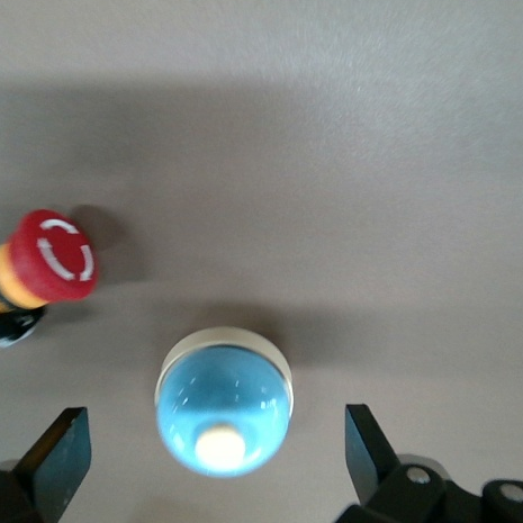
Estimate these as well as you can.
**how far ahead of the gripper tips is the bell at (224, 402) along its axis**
About 0.009 m.

